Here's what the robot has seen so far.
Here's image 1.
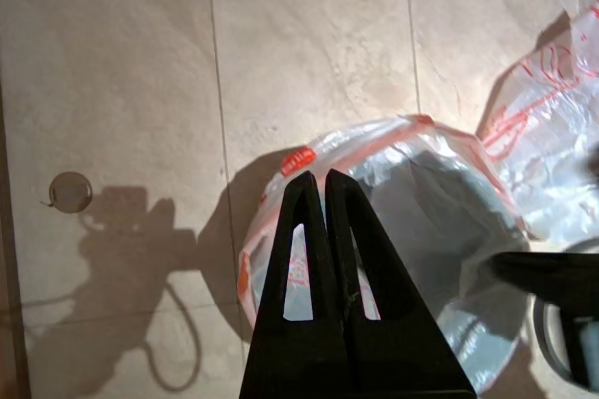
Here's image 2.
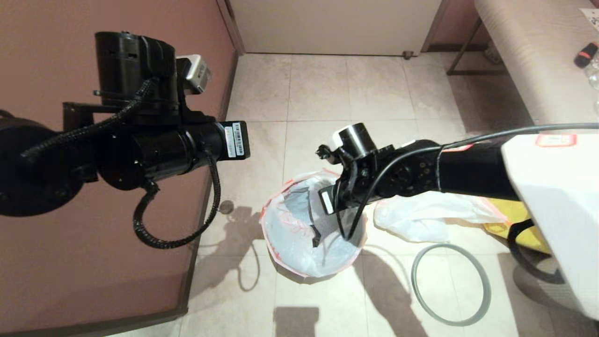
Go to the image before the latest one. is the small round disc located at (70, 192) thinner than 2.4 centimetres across No
